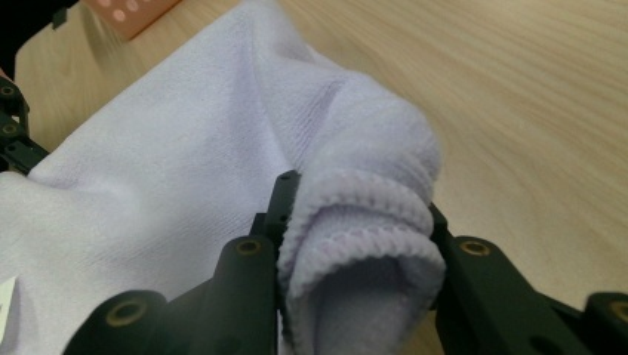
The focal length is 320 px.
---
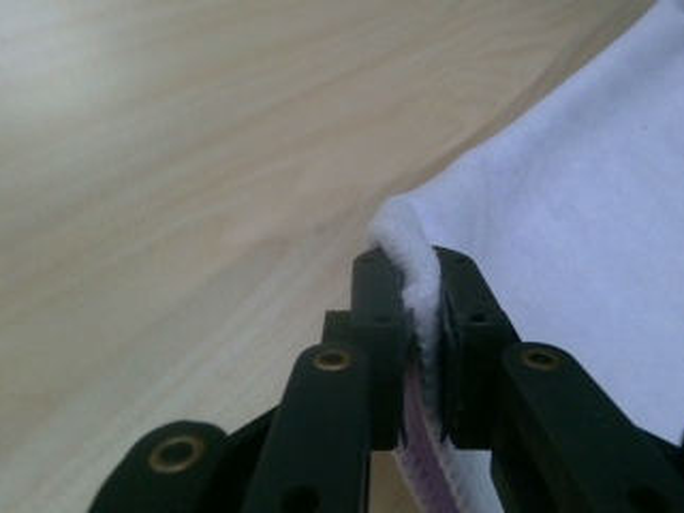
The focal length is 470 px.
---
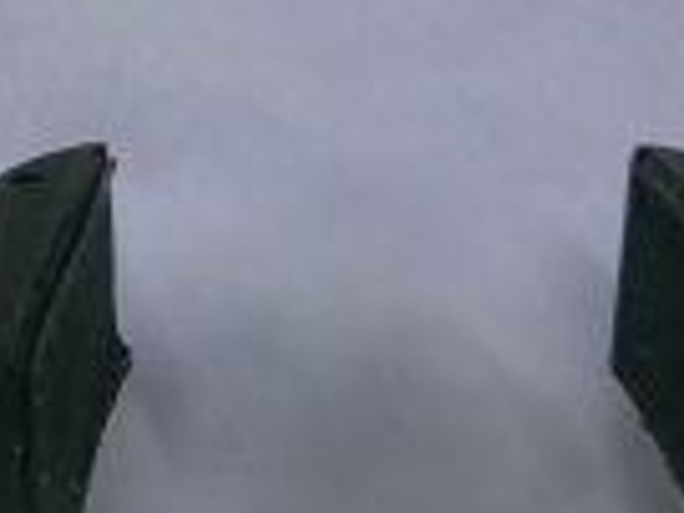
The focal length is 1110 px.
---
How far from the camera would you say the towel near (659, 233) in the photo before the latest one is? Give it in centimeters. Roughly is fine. Around 20 centimeters.
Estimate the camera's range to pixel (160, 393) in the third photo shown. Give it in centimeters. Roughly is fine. Estimated at 13 centimeters.
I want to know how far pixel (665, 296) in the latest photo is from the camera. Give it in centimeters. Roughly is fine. 9 centimeters or so.
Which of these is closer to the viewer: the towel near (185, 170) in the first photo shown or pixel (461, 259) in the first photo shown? Pixel (461, 259) in the first photo shown.
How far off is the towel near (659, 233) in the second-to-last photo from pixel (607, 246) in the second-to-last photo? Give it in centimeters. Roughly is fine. About 3 centimeters, straight-line.
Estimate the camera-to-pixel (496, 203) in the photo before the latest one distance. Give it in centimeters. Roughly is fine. Estimated at 18 centimeters.
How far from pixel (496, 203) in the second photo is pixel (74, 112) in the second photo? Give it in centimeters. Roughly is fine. Just about 17 centimeters.
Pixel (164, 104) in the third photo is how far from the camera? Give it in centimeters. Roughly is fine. Depth: 15 centimeters.
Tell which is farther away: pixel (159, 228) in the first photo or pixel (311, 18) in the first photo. Pixel (311, 18) in the first photo, I'd say.
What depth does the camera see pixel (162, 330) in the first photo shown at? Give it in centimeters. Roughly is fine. Roughly 6 centimeters.
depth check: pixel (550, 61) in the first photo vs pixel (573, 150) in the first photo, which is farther Probably pixel (550, 61) in the first photo.
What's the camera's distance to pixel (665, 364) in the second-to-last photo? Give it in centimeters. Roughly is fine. 17 centimeters.
